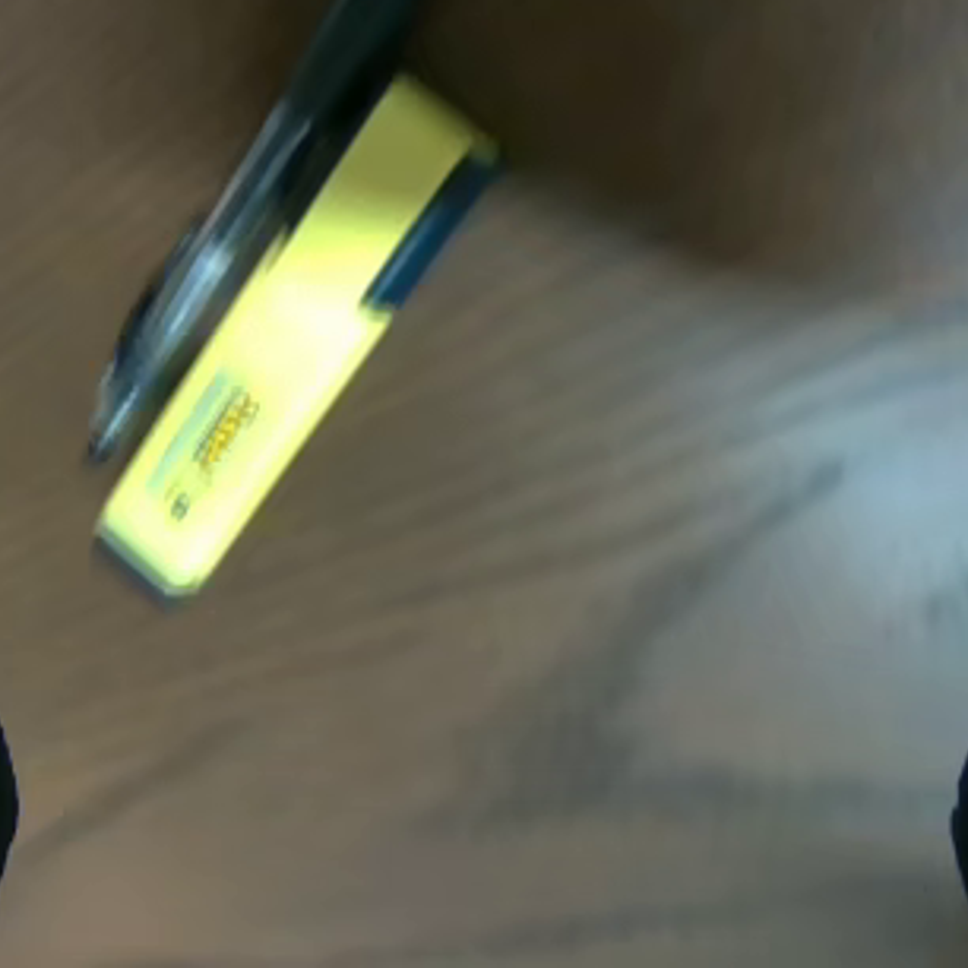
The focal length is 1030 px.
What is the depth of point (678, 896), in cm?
20.8
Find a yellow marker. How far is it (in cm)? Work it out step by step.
Pixel: (330, 283)
Edge pixels: (234, 298), (347, 379)
Size in pixels = sqrt((347 - 234)**2 + (379 - 298)**2) = 139 px
True size ~ 2.5 cm
Distance from the camera = focal length * true size / size in pixels = 1030 * 2.5 / 139 = 18.5 cm
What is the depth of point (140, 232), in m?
0.200
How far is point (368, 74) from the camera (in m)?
0.172
